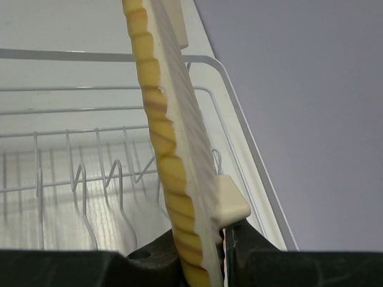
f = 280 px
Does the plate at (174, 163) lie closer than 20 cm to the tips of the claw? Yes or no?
yes
